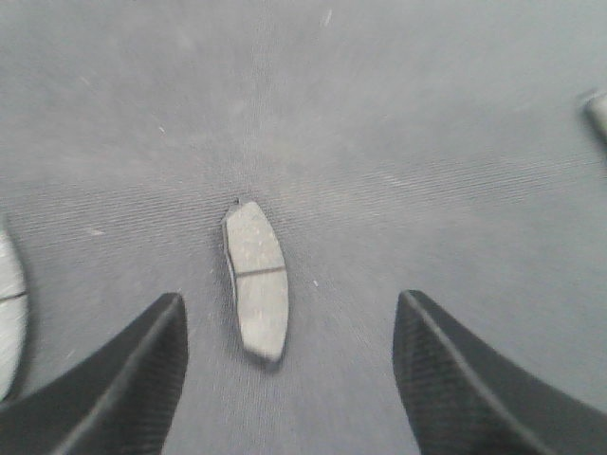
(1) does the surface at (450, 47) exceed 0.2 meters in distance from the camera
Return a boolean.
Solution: true
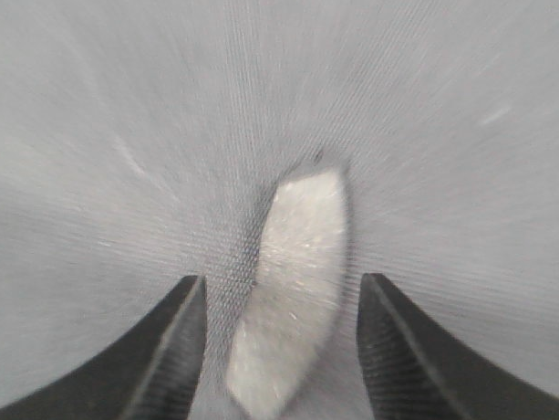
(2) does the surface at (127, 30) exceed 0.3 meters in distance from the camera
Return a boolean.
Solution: false
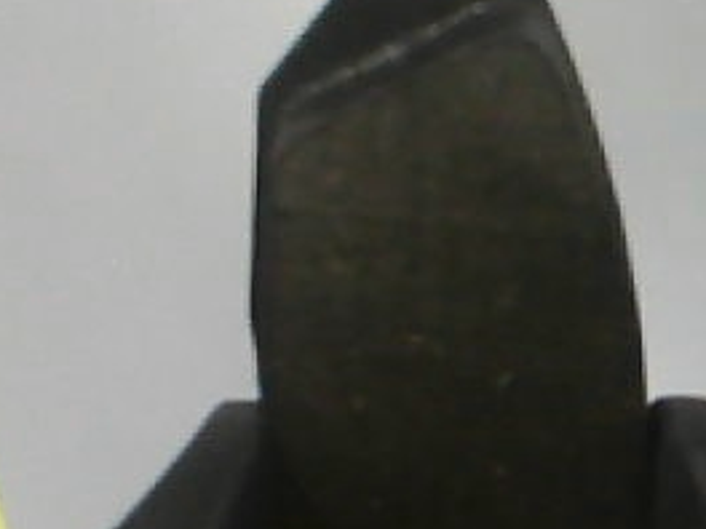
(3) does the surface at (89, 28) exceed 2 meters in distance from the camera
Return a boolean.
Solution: false
